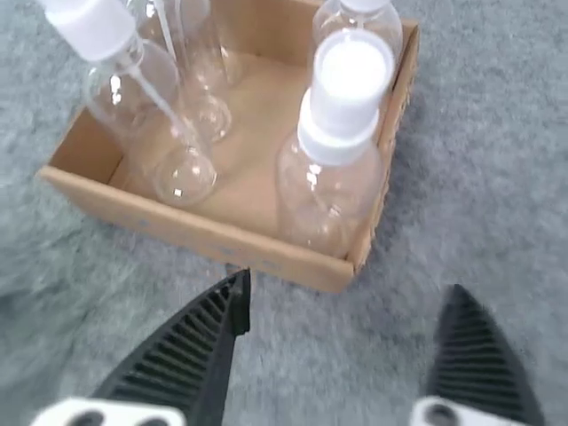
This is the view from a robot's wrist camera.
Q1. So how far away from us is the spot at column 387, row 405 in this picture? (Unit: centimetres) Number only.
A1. 19.7

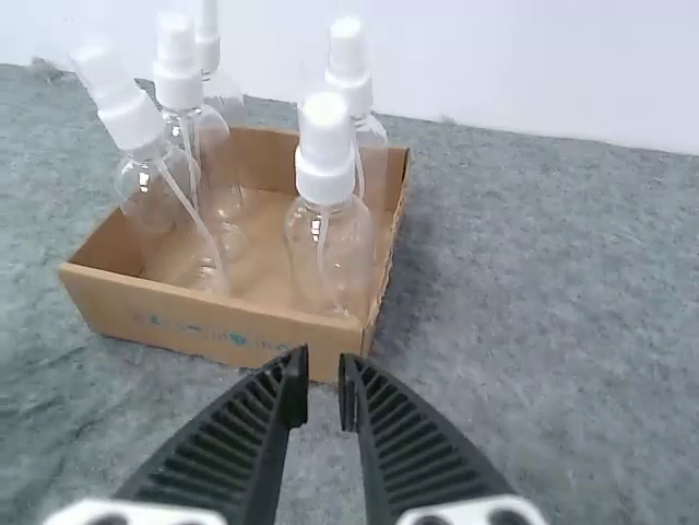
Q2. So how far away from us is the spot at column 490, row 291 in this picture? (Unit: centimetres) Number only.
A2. 30.4

